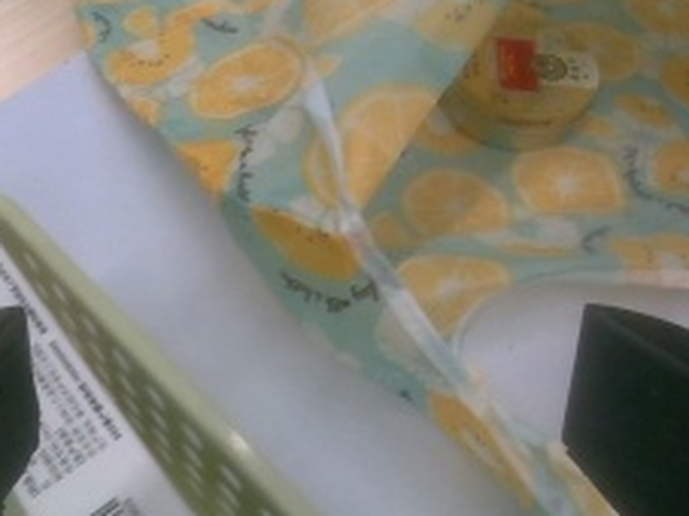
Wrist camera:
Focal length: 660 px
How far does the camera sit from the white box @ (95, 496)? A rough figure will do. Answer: 5 inches from the camera.
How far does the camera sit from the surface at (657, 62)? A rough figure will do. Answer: 15 inches from the camera.
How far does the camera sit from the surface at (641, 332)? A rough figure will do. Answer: 4 inches from the camera.
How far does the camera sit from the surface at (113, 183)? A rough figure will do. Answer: 11 inches from the camera.
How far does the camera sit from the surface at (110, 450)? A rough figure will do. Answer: 5 inches from the camera.
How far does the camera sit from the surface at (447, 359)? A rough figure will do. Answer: 8 inches from the camera.
